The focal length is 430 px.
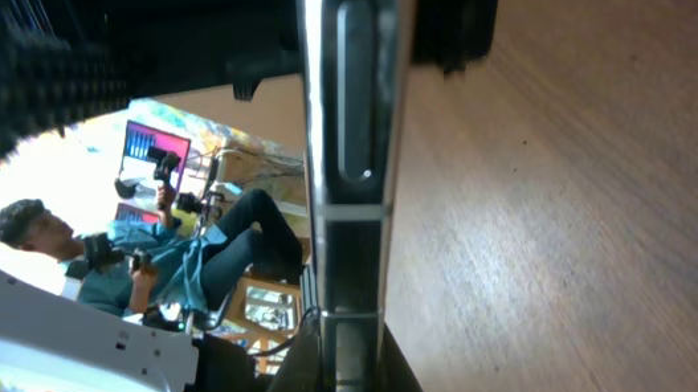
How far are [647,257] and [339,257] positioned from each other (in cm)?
21.1

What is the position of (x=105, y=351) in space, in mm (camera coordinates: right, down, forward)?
(-188, 120, 336)

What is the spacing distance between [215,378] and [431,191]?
0.258m

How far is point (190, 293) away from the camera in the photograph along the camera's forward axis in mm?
1785

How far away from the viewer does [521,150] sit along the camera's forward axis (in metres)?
0.308

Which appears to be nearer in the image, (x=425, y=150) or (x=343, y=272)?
(x=343, y=272)

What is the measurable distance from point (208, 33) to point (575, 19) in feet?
0.900

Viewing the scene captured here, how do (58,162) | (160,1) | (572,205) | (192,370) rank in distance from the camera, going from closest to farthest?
(160,1) < (572,205) < (192,370) < (58,162)

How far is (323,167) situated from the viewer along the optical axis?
0.178ft

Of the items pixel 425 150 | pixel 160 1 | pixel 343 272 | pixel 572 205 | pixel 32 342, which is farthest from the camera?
pixel 425 150

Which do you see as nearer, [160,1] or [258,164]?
[160,1]

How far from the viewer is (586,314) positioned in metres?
0.230

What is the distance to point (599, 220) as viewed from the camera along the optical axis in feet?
0.781

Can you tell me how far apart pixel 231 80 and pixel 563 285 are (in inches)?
8.62

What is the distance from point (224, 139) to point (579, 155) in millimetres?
2366

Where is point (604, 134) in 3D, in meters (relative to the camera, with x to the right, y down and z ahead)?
(0.150, -0.036, 0.248)

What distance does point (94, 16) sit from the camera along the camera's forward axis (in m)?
0.102

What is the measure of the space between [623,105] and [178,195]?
2.202 meters

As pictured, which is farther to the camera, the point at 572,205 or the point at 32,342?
the point at 32,342

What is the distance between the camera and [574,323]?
23.5cm

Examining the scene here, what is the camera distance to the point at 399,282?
41.1 cm

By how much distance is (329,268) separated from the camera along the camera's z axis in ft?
0.203

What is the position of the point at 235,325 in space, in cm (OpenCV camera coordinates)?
(-47.2, 53.5, 180.8)
